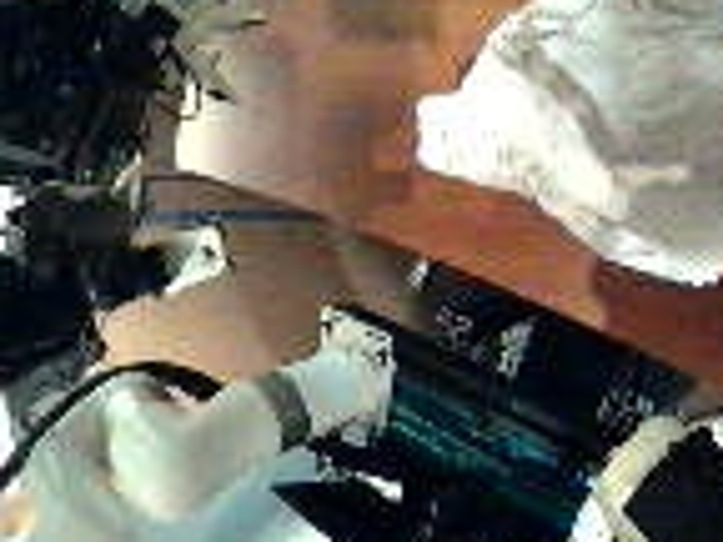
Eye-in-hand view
Range to the surface at [168, 278]?
A: 201 millimeters
B: 350 millimeters
Answer:
A
Find out if the surface at [474, 308] is farther than 1100 millimeters from the camera
A: Yes
B: No
Answer:
B
Is the surface at [353, 238] at less than 3000 millimeters from the camera?
A: No
B: Yes
Answer:
B
Pick the nearer of the surface at [228, 348] and the surface at [414, 338].
A: the surface at [228, 348]
B: the surface at [414, 338]
Answer:
B
depth from camera for the surface at [248, 153]
A: 212 millimeters
B: 419 millimeters
C: 298 millimeters
D: 588 millimeters
Answer:
D
How far is the surface at [594, 87] from me, looking through this camera?
A: 116 millimeters
B: 212 millimeters
Answer:
B
If you stretched a string from the surface at [168, 278] straight to the surface at [474, 308], how long would it be?
A: 673 millimeters
B: 385 millimeters
Answer:
B
